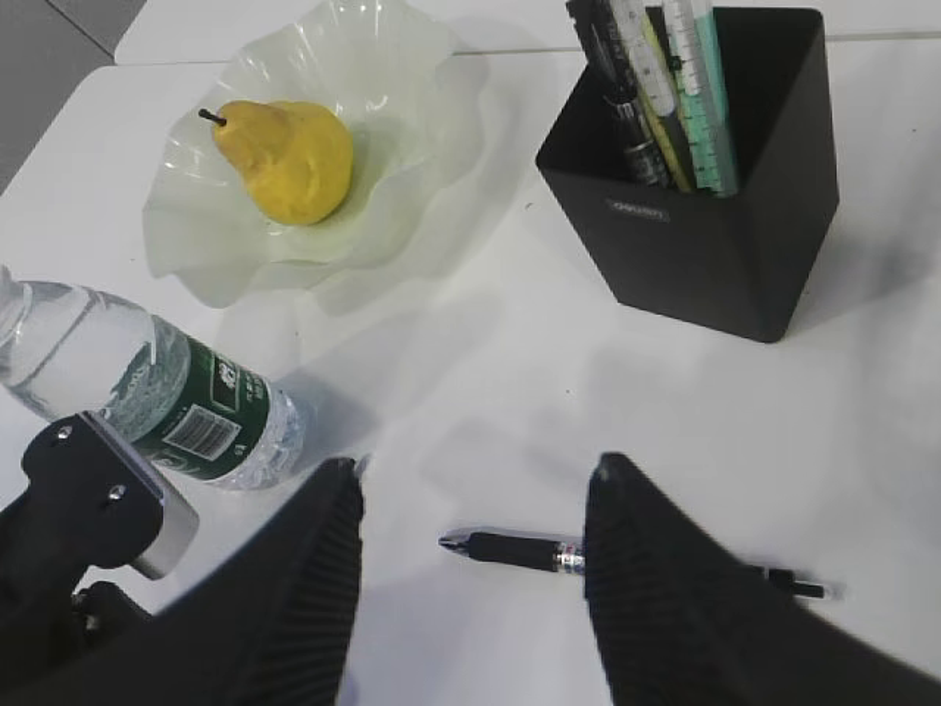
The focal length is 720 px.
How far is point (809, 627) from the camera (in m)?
0.071
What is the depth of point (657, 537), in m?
0.089
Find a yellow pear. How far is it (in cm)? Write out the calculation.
Pixel: (285, 156)
Edges: (230, 163), (353, 163)
Apparent span = 353 - 230 = 123 px
Physical span ≈ 7.1 cm
Distance = focal length · physical span / apparent span = 720 · 7.1 / 123 = 41.6 cm
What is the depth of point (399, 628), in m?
0.308
